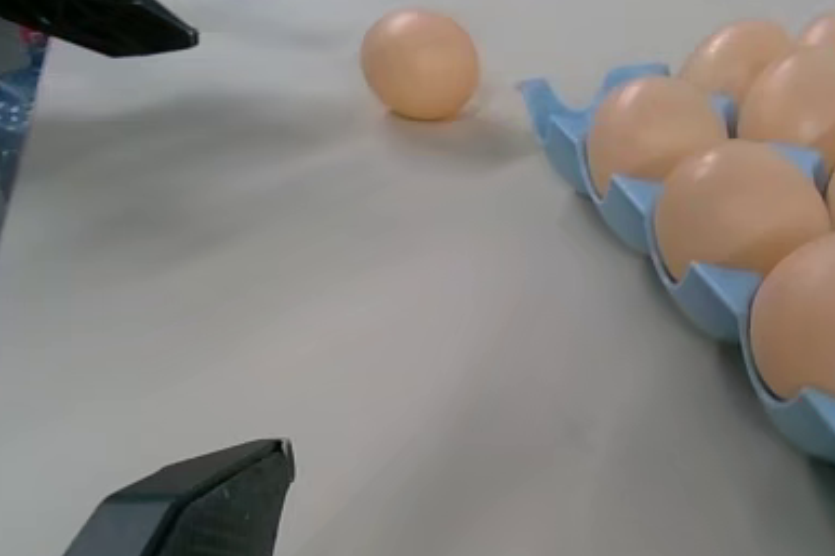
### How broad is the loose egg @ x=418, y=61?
Around 4.5 cm.

